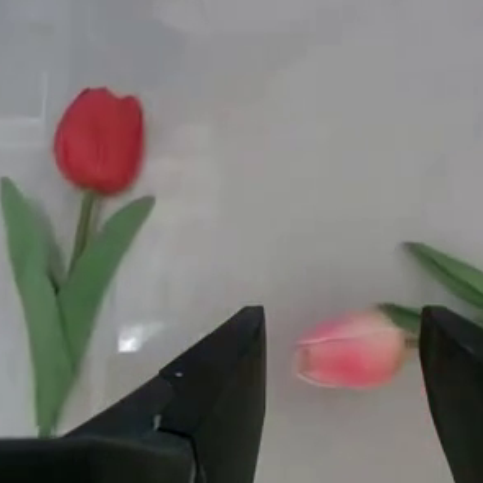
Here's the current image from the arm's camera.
If the photo were rotated 90 degrees clockwise, would the red tulip near (102, 141) appear below or above the pale pink tulip near (351, 349)?
A. above B. below
-> A.
Suppose the pale pink tulip near (351, 349) leans over sideways onto the red tulip near (102, 141). Which side of the pale pink tulip near (351, 349) should be propped, right or left, camera's view?
A. left B. right
-> A.
